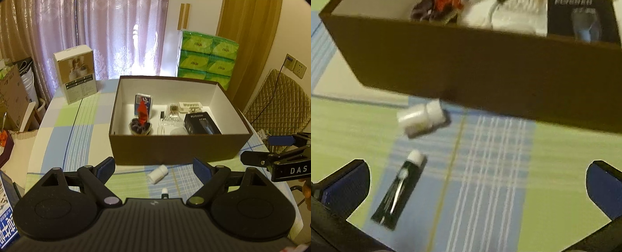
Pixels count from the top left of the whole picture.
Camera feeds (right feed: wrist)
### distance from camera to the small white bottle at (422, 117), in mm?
341 mm from the camera.

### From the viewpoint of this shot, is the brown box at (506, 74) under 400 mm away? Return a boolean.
True

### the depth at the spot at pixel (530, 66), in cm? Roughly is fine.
Somewhere near 26 cm.

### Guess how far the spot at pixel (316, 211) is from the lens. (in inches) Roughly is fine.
Its depth is about 3 in.

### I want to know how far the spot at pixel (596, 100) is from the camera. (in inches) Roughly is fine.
Looks like 11 in.

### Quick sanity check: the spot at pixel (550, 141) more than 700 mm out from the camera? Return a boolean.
False

